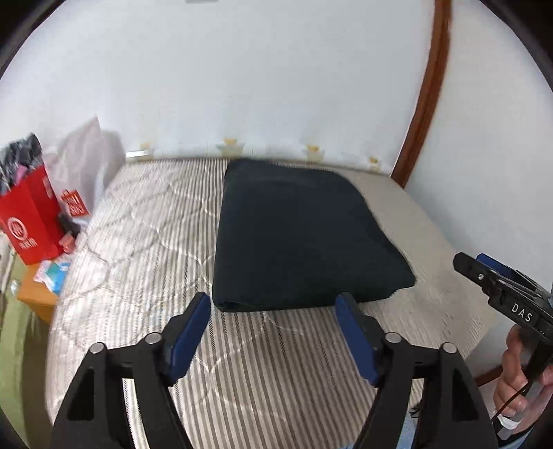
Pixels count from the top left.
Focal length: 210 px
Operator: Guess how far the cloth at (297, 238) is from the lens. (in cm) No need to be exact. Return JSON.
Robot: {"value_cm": 27}
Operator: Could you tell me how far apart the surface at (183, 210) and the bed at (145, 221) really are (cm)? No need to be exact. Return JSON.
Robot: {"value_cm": 8}
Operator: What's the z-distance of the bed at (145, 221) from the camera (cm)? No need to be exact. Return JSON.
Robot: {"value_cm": 33}
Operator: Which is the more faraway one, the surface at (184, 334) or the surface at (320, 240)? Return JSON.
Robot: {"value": "surface at (320, 240)"}
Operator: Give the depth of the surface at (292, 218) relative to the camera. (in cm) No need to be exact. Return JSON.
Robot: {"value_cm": 29}
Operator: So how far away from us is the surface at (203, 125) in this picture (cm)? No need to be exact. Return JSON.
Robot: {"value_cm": 51}
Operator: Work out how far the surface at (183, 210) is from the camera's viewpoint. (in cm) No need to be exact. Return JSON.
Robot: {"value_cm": 37}
